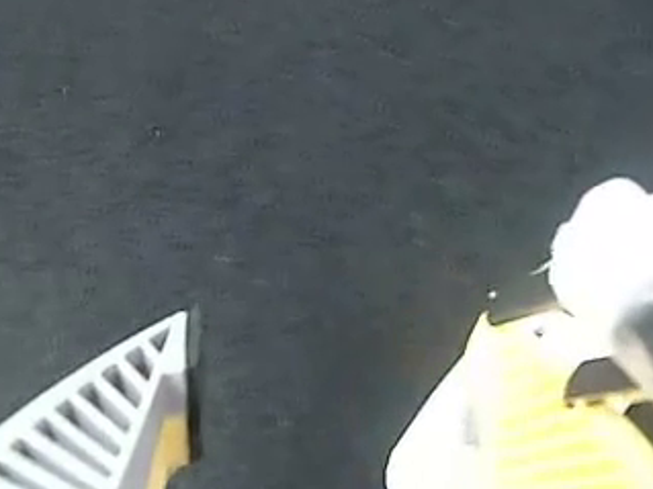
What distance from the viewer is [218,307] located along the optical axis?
0.757 ft

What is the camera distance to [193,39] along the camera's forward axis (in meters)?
0.27

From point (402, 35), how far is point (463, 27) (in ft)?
0.06

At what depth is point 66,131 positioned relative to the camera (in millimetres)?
256

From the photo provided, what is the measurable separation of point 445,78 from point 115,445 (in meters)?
0.19

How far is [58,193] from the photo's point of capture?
246mm

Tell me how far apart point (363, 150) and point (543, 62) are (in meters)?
0.06

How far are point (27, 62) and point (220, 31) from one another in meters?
0.06

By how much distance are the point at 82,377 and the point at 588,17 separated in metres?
0.21

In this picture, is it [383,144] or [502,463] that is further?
[383,144]

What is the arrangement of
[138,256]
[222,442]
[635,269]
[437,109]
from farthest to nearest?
[437,109] > [138,256] > [222,442] > [635,269]

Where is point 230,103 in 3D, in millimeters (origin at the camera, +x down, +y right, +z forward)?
(-40, -27, 261)

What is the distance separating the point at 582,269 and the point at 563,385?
0.062 feet

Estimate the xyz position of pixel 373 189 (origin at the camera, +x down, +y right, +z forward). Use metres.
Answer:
(-0.015, 0.012, 0.248)

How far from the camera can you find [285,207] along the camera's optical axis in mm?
245

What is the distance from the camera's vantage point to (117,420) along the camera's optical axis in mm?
106

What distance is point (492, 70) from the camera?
267 mm

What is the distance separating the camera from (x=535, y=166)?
0.25 meters

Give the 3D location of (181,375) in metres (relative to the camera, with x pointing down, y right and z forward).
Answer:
(0.016, -0.018, 0.113)

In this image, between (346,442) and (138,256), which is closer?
(346,442)

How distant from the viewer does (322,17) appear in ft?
0.91

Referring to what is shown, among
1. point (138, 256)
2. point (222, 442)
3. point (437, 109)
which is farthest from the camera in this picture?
point (437, 109)
